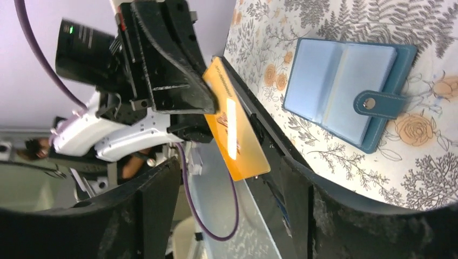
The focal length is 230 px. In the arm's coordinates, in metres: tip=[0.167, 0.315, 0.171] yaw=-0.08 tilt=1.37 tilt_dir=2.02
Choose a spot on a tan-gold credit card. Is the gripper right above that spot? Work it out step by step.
Tan-gold credit card: pixel (231, 128)
Where the gripper would land: (398, 160)
Offset right in the image ≈ -0.016 m
Offset up in the image ≈ 0.024 m
Image right, in the arm's axes = (cos(yaw), sin(yaw)) = (cos(-0.08), sin(-0.08)) = (0.997, -0.080)
Image up, in the arm's axes = (-sin(yaw), cos(yaw)) = (0.080, 0.997)
Move = offset right · image right + offset up · image up = -0.016 · (0.997, -0.080) + 0.024 · (0.080, 0.997) = (-0.014, 0.025) m
Target = tip + move = (0.167, 0.315) + (-0.014, 0.025) = (0.153, 0.340) m
Distance to move = √((-0.014)² + 0.025²) = 0.029 m
Lined up (within 0.02 m)? 0.029 ≥ 0.02, so no
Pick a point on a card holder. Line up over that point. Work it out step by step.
Card holder: pixel (349, 75)
Where the gripper would land: (398, 160)
Offset right in the image ≈ -0.033 m
Offset up in the image ≈ 0.092 m
Image right, in the arm's axes = (cos(yaw), sin(yaw)) = (cos(-0.08), sin(-0.08)) = (0.997, -0.080)
Image up, in the arm's axes = (-sin(yaw), cos(yaw)) = (0.080, 0.997)
Move = offset right · image right + offset up · image up = -0.033 · (0.997, -0.080) + 0.092 · (0.080, 0.997) = (-0.026, 0.094) m
Target = tip + move = (0.167, 0.315) + (-0.026, 0.094) = (0.141, 0.409) m
Distance to move = √((-0.026)² + 0.094²) = 0.098 m
Already lined up (within 0.02 m)? 0.098 ≥ 0.02, so no
